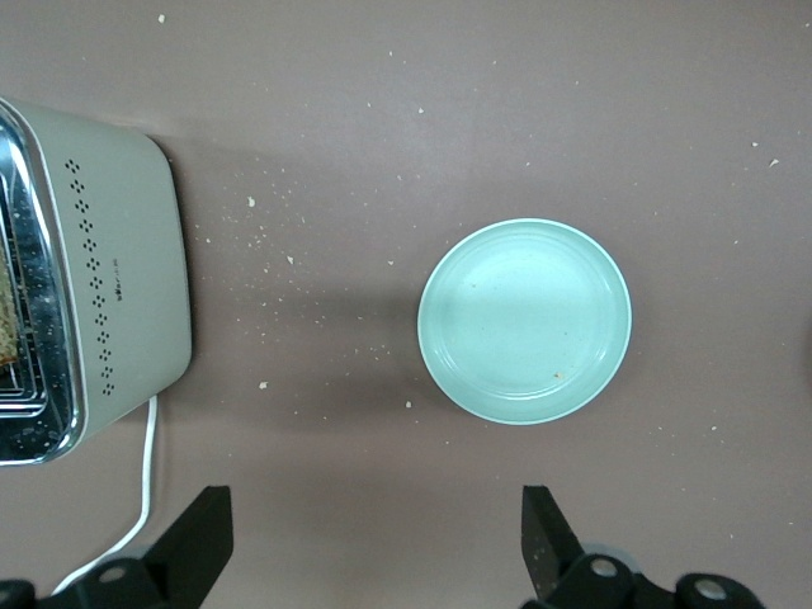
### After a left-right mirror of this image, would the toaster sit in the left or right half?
right

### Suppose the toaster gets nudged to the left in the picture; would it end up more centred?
no

